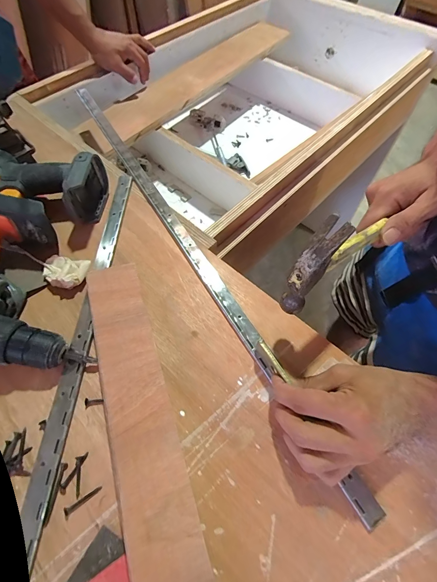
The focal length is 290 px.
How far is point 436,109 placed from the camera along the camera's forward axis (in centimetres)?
160.7

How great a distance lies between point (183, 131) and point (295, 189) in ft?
1.59

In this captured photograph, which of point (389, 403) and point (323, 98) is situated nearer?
point (389, 403)

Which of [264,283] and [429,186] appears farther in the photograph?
[264,283]

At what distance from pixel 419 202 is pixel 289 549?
358mm

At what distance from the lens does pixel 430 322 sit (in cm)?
41.2

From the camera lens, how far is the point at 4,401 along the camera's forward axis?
30.8cm

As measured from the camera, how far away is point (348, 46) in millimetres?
877

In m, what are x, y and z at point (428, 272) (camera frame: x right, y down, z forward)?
(0.301, -0.026, 0.417)

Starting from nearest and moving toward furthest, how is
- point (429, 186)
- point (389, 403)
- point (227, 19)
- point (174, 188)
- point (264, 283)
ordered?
point (389, 403), point (429, 186), point (174, 188), point (227, 19), point (264, 283)

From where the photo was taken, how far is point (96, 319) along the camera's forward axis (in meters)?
0.33

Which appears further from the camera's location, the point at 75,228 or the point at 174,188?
the point at 174,188

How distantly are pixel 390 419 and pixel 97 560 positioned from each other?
0.886 feet

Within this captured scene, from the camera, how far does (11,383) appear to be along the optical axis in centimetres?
31.7

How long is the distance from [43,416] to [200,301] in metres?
0.21

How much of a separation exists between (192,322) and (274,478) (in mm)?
182

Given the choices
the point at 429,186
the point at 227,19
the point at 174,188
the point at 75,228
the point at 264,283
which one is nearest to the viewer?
the point at 429,186

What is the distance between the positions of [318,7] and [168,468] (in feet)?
3.96

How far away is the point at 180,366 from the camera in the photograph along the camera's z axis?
1.077 feet

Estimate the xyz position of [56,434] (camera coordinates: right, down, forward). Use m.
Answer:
(-0.161, 0.143, 0.289)

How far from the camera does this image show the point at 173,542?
0.23 metres

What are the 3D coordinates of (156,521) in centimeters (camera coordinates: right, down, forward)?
(-5.1, 19.2, 24.2)

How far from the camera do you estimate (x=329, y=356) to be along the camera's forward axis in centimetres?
33.7
